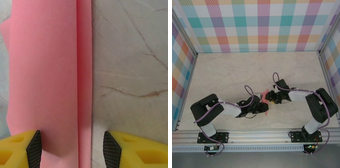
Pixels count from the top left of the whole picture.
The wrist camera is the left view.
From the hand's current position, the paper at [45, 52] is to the left.
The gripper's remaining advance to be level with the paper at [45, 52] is 0.6 inches.
